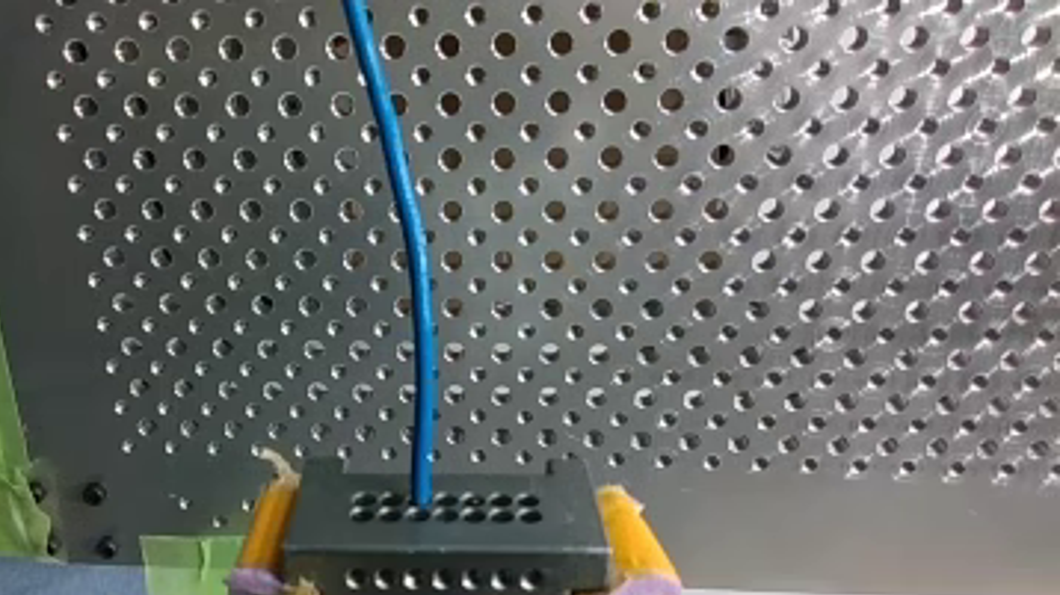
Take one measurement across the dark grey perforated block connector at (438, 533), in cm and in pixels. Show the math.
Actual size ≈ 4.0 cm
Opposite edges: (289, 530), (603, 538)
Size in the image = √((603 - 289)² + (538 - 530)²) = 314 px
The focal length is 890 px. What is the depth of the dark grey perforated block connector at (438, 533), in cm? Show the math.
Depth = focal length · actual size / size in the image = 890 · 4.0 / 314 = 11.3 cm
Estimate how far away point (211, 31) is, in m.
0.33
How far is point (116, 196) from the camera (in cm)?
35.9
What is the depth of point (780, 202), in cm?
33.6
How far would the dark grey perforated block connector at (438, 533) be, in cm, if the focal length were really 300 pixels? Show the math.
Depth = focal length · actual size / size in the image = 300 · 4.0 / 314 = 3.8 cm
